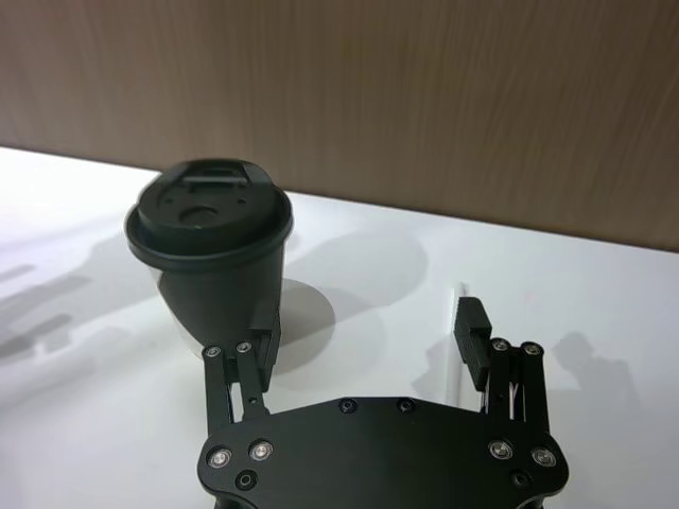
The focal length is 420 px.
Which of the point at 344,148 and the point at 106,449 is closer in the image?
the point at 106,449

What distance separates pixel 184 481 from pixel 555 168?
1.197 feet

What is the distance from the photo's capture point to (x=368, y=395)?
25.3cm

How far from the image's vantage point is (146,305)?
30.8 cm

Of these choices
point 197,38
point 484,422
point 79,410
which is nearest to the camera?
point 484,422

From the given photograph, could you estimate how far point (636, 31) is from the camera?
0.298 metres

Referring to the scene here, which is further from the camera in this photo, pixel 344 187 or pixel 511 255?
pixel 344 187

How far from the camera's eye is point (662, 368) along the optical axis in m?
0.279

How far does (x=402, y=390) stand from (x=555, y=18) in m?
0.290

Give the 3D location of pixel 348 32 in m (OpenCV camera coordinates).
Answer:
(0.006, -0.186, 0.348)

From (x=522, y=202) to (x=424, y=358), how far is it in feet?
0.661

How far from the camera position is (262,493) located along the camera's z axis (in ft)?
0.324

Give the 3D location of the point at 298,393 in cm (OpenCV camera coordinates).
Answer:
(-2.6, 8.5, 25.1)

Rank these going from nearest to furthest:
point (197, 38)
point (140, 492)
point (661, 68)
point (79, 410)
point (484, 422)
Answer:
point (484, 422) < point (140, 492) < point (79, 410) < point (661, 68) < point (197, 38)

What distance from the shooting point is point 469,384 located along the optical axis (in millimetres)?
259

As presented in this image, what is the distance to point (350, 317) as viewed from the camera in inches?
11.95

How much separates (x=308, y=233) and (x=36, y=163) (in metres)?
0.367

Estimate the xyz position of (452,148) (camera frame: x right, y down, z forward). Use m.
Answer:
(0.101, -0.096, 0.380)

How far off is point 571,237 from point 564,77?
0.146 meters

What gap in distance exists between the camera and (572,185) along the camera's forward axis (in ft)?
1.213

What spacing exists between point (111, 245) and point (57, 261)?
43 millimetres

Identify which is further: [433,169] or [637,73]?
[433,169]

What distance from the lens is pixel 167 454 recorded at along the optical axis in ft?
0.719
